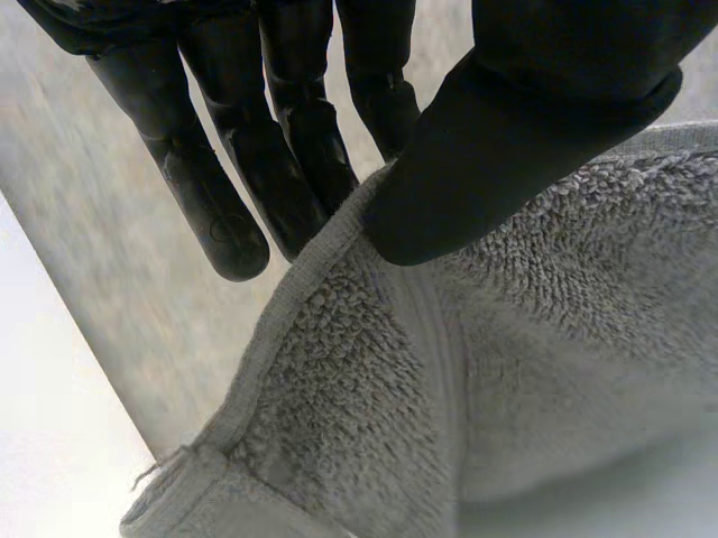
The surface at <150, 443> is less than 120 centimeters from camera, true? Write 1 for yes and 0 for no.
1
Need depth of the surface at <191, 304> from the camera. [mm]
669
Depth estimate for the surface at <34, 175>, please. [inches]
23.8
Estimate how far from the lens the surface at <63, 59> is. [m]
0.594
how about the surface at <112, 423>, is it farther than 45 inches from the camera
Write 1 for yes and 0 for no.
0
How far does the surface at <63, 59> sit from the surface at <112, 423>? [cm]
50.6
